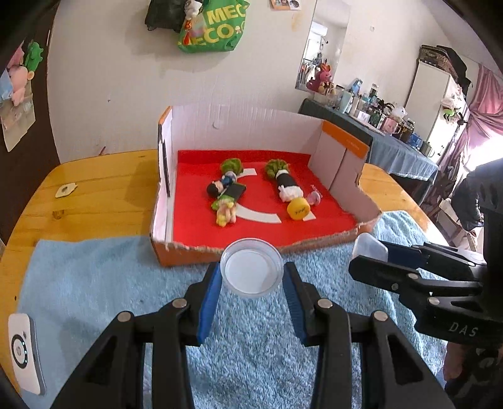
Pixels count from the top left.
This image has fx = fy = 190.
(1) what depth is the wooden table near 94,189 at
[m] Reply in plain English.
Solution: The wooden table near 94,189 has a depth from the camera of 0.245 meters.
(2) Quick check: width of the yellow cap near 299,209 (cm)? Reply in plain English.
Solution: Edge to edge, the yellow cap near 299,209 spans 3.0 centimeters.
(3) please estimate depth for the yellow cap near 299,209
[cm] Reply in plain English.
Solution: From the lens, the yellow cap near 299,209 is about 24.2 centimeters away.
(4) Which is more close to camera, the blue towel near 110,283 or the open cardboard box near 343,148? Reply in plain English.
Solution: In this photo, of the blue towel near 110,283 and the open cardboard box near 343,148, the one closer to the camera is the blue towel.
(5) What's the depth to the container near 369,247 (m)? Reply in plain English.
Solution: The z-distance from the camera to the container near 369,247 is 0.136 meters.
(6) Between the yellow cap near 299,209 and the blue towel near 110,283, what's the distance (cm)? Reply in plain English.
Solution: The 3D distance between the yellow cap near 299,209 and the blue towel near 110,283 comes to 23.6 centimeters.
